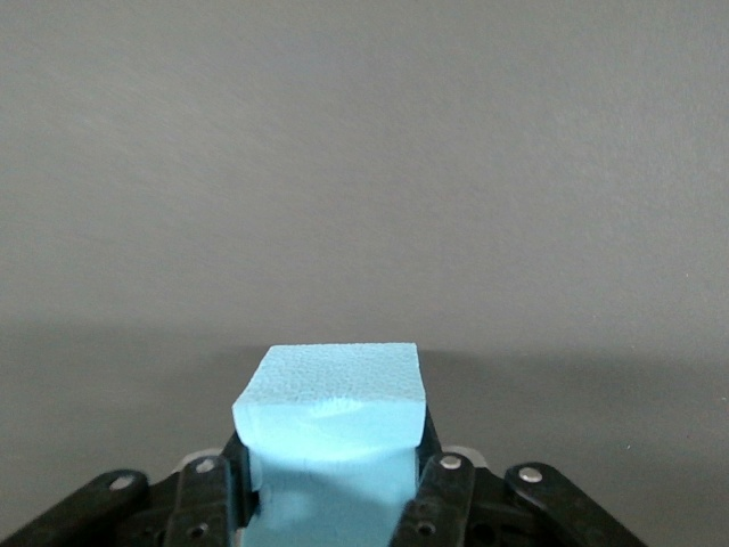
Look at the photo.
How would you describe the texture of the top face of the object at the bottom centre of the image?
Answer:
The top face has a fine, slightly pitted texture resembling foam.
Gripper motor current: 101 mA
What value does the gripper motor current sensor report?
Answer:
The gripper motor current sensor reports 101 mA.
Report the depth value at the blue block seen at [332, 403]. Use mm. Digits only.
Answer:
126
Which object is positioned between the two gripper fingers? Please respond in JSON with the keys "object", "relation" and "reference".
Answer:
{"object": "light blue block", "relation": "between", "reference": "gripper fingers"}
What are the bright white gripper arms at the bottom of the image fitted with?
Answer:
The arms are black, fitted with metallic screws.
